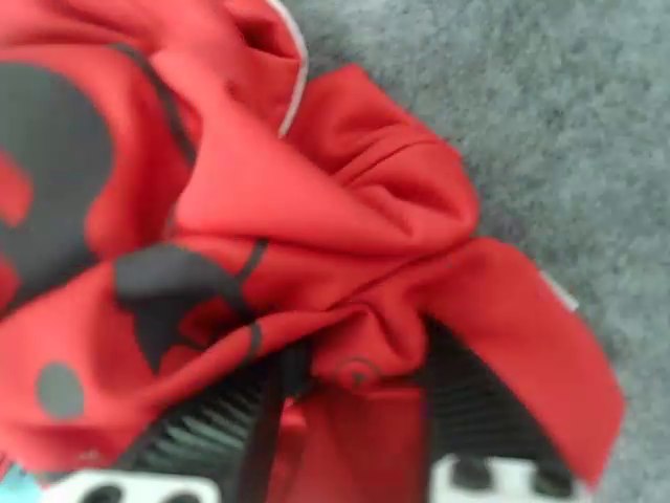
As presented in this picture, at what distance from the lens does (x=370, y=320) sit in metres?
0.106

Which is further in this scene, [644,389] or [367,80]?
[644,389]

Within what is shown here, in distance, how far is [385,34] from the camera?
13.4 centimetres

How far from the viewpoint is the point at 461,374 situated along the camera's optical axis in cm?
10.4

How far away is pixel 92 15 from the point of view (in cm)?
11.2

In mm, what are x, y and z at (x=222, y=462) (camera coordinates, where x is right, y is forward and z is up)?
(-19, 81, -36)

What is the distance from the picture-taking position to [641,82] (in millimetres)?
128

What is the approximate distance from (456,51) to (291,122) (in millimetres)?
51

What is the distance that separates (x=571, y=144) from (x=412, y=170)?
0.181ft

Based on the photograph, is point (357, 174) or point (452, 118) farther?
point (452, 118)

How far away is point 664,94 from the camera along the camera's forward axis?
12.7 cm

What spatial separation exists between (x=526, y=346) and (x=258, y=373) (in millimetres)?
61

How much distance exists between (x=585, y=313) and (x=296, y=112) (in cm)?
10.1

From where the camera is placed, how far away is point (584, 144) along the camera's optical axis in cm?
13.2

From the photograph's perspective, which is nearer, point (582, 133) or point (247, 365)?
point (247, 365)

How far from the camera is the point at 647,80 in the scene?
5.01 inches

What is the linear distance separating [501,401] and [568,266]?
61mm

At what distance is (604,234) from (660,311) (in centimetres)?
2.8

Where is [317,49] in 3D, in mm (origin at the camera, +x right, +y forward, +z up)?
(-5, 137, 58)

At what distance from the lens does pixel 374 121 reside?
11.9 cm

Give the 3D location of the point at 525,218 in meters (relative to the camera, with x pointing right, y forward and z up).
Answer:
(0.056, 0.137, 0.010)
